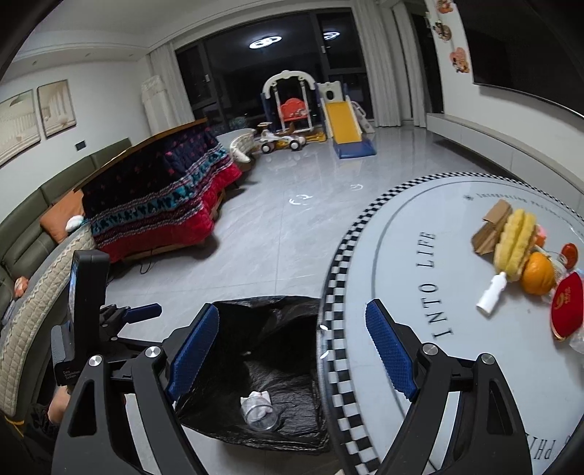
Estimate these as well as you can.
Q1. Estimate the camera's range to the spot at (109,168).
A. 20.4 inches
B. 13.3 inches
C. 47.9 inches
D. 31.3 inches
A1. D.

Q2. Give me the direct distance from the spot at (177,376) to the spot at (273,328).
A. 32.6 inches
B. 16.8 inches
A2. B.

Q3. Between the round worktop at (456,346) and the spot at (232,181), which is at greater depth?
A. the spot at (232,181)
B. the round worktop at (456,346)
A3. A.

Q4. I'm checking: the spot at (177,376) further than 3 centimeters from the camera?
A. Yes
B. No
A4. A.

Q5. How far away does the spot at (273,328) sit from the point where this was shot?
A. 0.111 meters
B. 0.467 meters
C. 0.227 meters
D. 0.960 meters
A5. B.

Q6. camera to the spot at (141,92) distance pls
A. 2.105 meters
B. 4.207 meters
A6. A.

